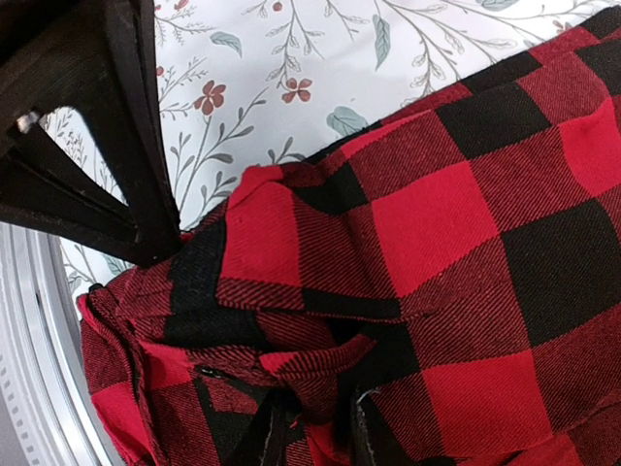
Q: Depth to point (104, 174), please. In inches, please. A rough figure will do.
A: About 6 inches
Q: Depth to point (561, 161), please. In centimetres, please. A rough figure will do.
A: About 9 centimetres
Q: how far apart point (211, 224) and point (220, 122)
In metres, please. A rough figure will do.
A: About 0.08 metres
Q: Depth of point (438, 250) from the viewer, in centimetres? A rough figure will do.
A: About 10 centimetres
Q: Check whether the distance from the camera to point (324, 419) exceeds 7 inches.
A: No
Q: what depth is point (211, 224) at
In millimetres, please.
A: About 91 millimetres
